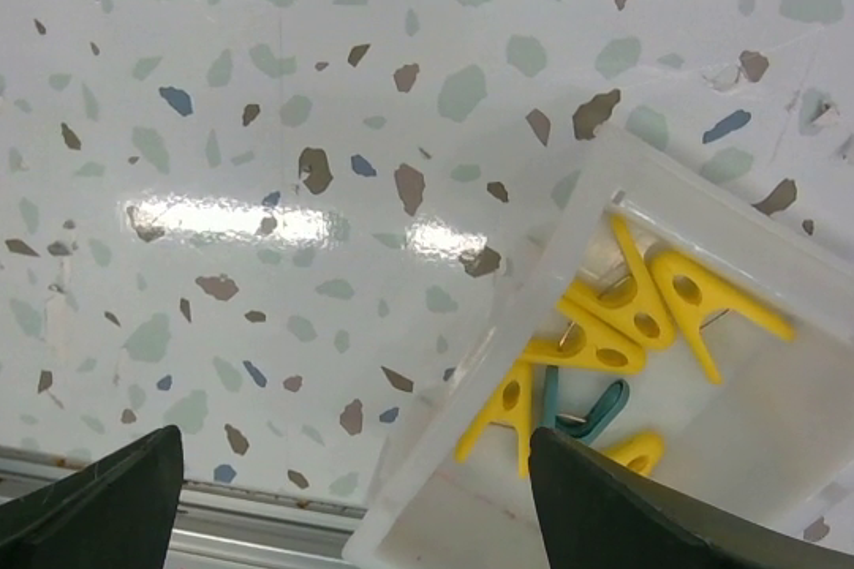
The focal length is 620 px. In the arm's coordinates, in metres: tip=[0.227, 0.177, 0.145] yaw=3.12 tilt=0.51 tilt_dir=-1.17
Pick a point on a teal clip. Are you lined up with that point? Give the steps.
Teal clip: at (612, 399)
Going straight down, the gripper lands at: (428, 285)
Error right in the image ≈ 0.082 m
Error up in the image ≈ -0.043 m
Image right, in the arm's axes = (cos(yaw), sin(yaw)) = (cos(3.12), sin(3.12)) = (-1.000, 0.022)
Image up, in the arm's axes = (-sin(yaw), cos(yaw)) = (-0.022, -1.000)
Move = error right * image right + error up * image up = 0.082 * (-1.000, 0.022) + (-0.043) * (-0.022, -1.000) = (-0.081, 0.045) m
Goal = tip + move = (0.227, 0.177) + (-0.081, 0.045) = (0.146, 0.222) m
Length of the move = sqrt((-0.081)^2 + 0.045^2) = 0.093 m
Lined up (within 0.02 m)? 0.093 >= 0.02, so no
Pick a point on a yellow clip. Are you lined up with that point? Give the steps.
Yellow clip: at (693, 291)
Going straight down, the gripper lands at: (428, 285)
Error right in the image ≈ 0.104 m
Error up in the image ≈ 0.008 m
Image right, in the arm's axes = (cos(yaw), sin(yaw)) = (cos(3.12), sin(3.12)) = (-1.000, 0.022)
Image up, in the arm's axes = (-sin(yaw), cos(yaw)) = (-0.022, -1.000)
Move = error right * image right + error up * image up = 0.104 * (-1.000, 0.022) + 0.008 * (-0.022, -1.000) = (-0.104, -0.006) m
Goal = tip + move = (0.227, 0.177) + (-0.104, -0.006) = (0.123, 0.171) m
Length of the move = sqrt((-0.104)^2 + (-0.006)^2) = 0.104 m
Lined up (within 0.02 m)? 0.104 >= 0.02, so no
